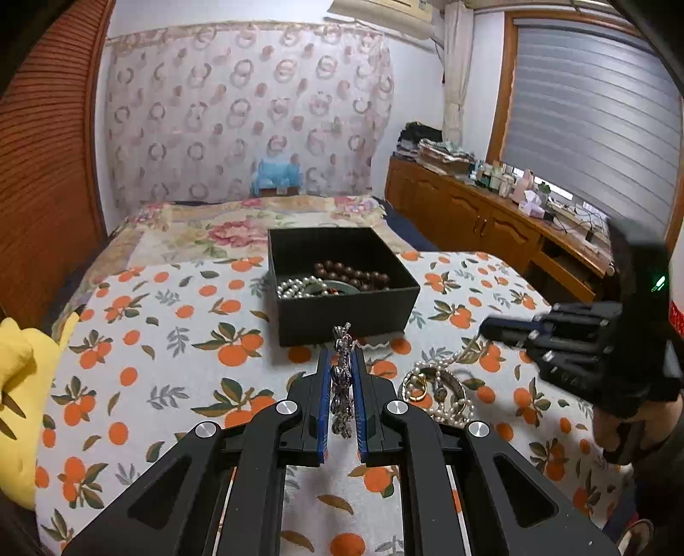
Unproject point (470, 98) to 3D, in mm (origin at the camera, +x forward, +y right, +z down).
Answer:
(1541, 1061, -1591)

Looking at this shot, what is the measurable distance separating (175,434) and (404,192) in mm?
2209

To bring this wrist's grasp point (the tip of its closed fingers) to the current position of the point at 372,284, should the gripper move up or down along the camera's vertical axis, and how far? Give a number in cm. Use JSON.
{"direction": "up", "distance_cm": 4.2}

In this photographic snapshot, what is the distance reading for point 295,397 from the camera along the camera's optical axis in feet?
0.295

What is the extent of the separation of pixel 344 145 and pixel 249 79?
0.947m

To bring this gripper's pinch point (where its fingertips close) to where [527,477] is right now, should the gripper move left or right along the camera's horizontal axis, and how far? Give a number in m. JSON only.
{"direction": "right", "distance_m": 0.048}

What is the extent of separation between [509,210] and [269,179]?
165.0 cm

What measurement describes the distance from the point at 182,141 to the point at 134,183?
0.509 meters

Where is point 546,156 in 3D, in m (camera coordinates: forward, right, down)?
(1.176, 1.372, -0.899)

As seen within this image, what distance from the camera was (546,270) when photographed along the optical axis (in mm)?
1001

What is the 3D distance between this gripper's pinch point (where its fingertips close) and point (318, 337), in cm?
10.6

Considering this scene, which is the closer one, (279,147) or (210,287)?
(210,287)

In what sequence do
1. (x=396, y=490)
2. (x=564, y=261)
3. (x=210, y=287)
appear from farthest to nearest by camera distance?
(x=564, y=261)
(x=210, y=287)
(x=396, y=490)

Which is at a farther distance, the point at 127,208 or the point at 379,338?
the point at 127,208

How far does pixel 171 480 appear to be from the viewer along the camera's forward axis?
45 millimetres

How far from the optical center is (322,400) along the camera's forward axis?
0.085 m

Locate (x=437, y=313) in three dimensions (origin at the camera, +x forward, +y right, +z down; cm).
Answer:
(29.5, 11.4, 2.7)

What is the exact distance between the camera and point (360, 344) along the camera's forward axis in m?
0.246

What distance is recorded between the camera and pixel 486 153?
5.238 feet

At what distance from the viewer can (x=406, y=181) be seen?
1.988 meters

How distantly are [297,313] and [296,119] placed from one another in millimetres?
2007

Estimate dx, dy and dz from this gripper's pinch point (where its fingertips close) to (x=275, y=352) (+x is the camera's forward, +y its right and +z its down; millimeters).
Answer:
(94, -58, 19)

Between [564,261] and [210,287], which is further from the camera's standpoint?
[564,261]

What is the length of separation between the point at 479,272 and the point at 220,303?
38.5 cm

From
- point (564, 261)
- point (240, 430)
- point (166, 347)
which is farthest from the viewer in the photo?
point (564, 261)

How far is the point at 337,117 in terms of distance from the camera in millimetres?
1747

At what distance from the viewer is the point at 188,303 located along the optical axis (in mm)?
254
